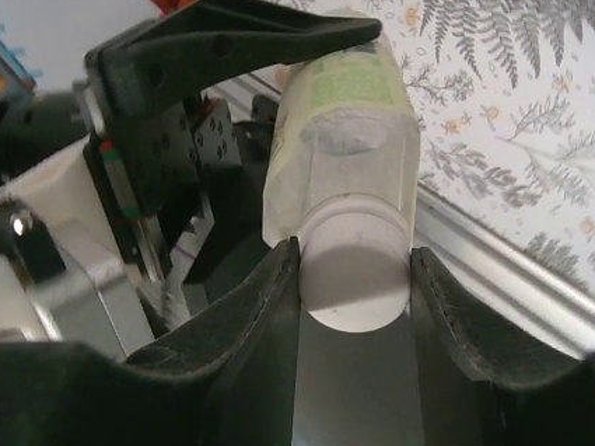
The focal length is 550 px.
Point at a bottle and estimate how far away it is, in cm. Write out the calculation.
Pixel: (340, 185)
Edge pixels: (267, 176), (415, 187)
Size in pixels = sqrt((415 - 267)^2 + (187 - 176)^2) = 148 px
Real size ≈ 4.8 cm
Depth = focal length * real size / size in pixels = 550 * 4.8 / 148 = 17.8 cm
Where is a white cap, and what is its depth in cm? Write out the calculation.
Pixel: (353, 237)
Edge pixels: (353, 195), (353, 331)
Size in pixels = 331 - 195 = 136 px
Real size ≈ 3.6 cm
Depth = focal length * real size / size in pixels = 550 * 3.6 / 136 = 14.6 cm
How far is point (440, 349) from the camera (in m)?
0.09
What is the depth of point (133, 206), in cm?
19.5
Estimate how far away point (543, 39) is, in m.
0.37
